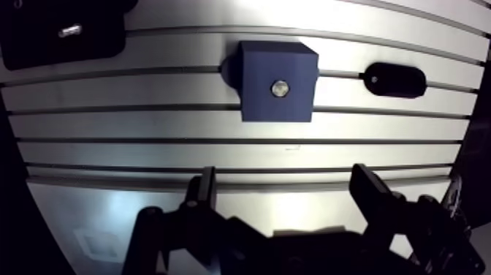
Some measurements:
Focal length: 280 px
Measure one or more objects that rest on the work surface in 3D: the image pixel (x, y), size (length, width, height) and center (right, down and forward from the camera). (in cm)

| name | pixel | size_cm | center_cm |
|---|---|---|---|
| blue box | [294, 65] | [7.8, 7.6, 7.0] | [3.2, -6.8, 30.5] |
| black oval plastic part | [382, 79] | [9.6, 4.0, 3.2] | [20.1, -7.6, 33.2] |

